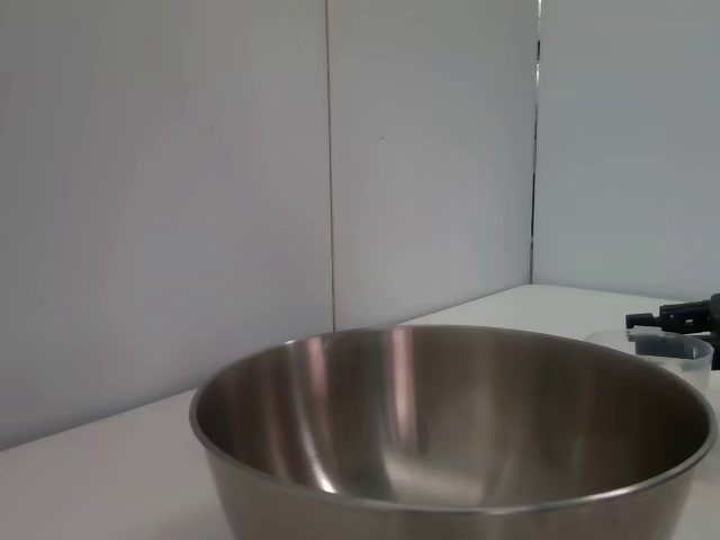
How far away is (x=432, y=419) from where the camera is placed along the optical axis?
0.38 m

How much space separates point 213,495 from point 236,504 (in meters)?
0.18

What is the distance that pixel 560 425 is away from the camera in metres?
0.35

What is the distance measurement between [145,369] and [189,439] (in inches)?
3.77

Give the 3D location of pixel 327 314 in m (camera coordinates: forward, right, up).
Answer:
(0.687, -0.025, -0.042)

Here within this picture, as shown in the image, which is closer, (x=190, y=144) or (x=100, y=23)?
(x=100, y=23)

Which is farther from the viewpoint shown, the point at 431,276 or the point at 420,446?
the point at 431,276

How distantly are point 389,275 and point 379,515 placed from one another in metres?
0.55

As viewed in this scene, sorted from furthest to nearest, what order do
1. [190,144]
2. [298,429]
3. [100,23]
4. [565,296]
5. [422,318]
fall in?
[565,296], [422,318], [190,144], [100,23], [298,429]

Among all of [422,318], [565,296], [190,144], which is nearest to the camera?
[190,144]

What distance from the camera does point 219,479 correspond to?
9.57 inches

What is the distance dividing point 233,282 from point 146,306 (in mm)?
83

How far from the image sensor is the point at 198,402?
0.28m

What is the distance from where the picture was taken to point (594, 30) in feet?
2.81

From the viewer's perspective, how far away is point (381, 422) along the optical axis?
38.0 cm

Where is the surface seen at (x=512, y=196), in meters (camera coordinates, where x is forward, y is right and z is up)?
(0.907, 0.211, 0.101)

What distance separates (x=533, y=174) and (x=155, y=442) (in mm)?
652

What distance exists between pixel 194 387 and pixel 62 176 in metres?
0.21

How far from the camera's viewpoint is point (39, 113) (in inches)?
18.33

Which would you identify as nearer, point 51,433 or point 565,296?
point 51,433

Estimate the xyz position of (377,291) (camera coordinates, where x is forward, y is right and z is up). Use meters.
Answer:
(0.736, 0.027, -0.021)

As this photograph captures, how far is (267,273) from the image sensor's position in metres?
0.62

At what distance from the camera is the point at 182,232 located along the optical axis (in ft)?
1.82
